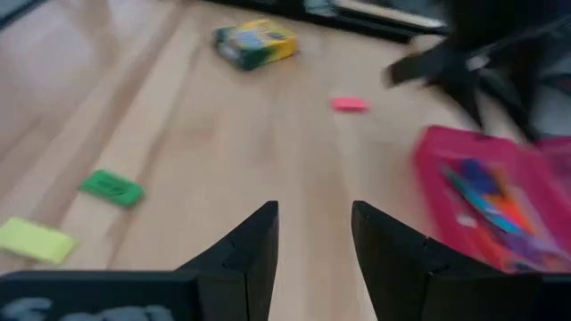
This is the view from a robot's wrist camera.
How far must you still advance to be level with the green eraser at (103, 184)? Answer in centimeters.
Around 12.0 centimetres to go.
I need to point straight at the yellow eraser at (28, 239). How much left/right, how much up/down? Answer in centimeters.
18.9 centimetres left and 6.4 centimetres down should do it.
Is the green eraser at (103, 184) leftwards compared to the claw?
Yes.
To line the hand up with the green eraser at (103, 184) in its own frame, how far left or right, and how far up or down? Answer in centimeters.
In the end effector's frame, pointing the fingers straight at the green eraser at (103, 184) calls for a shift of 16.2 centimetres left and 4.4 centimetres down.
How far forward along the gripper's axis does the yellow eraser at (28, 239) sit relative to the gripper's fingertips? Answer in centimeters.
Approximately 7.1 centimetres.
